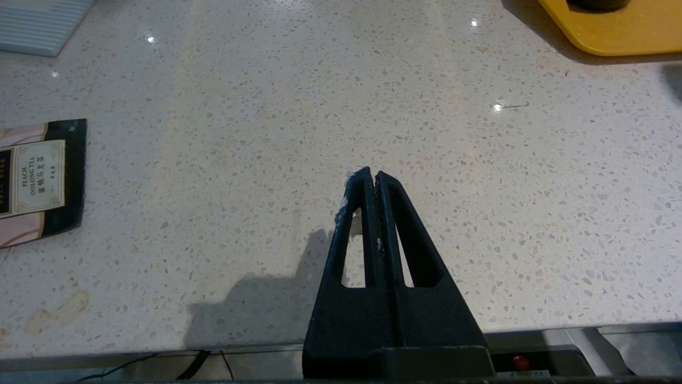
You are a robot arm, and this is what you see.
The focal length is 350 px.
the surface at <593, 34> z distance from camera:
27.6 centimeters.
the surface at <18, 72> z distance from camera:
27.9 centimeters.
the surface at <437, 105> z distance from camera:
25.4 centimeters.
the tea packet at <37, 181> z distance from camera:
22.8 centimeters.
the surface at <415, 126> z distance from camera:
24.6 centimeters.
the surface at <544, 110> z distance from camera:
25.0 centimeters.
